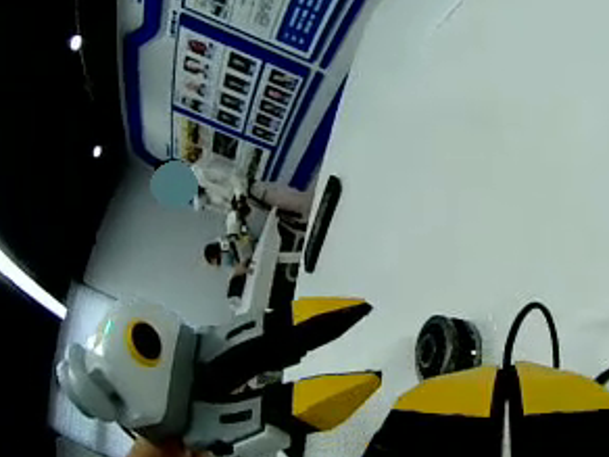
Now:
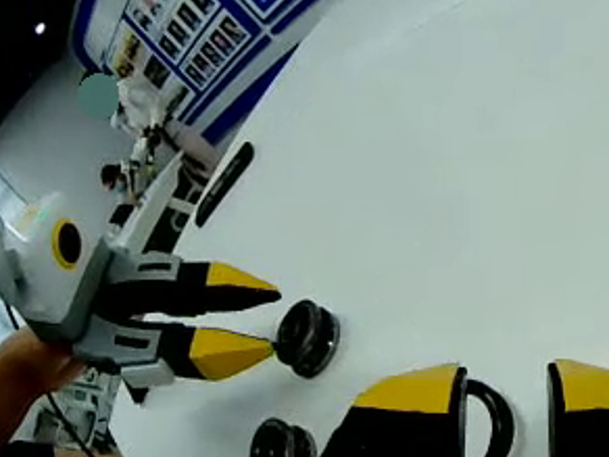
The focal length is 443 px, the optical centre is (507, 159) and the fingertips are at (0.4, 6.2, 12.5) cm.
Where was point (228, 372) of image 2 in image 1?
[342, 416]
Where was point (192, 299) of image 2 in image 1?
[287, 349]
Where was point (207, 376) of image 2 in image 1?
[321, 427]
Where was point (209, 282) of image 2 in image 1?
[296, 321]
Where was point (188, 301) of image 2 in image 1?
[283, 353]
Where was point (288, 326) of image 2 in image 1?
[425, 348]
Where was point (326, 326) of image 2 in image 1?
[464, 336]
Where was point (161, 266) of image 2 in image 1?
[248, 326]
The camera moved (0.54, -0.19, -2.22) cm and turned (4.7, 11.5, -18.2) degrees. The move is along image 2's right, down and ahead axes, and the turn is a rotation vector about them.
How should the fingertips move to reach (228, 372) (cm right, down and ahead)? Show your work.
Match in image 1: (342, 416)
Lens distortion: too large to triangulate
Depth by eye ≈ 18.1 cm
Right of the camera ≈ -14.8 cm
Down from the camera ≈ 11.3 cm
Offset = (right, down, depth) - fingertips = (-14.8, 11.3, 18.1) - (0.4, 6.2, 12.5) = (-15.2, 5.1, 5.6) cm
Between the fingers? no
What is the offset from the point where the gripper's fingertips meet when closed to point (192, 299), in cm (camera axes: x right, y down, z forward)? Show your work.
Match in image 1: (287, 349)
Lens distortion: too large to triangulate
Depth by eye ≈ 20.4 cm
Right of the camera ≈ -18.6 cm
Down from the camera ≈ 8.3 cm
Offset = (right, down, depth) - fingertips = (-18.6, 8.3, 20.4) - (0.4, 6.2, 12.5) = (-19.0, 2.1, 7.9) cm
Between the fingers? no
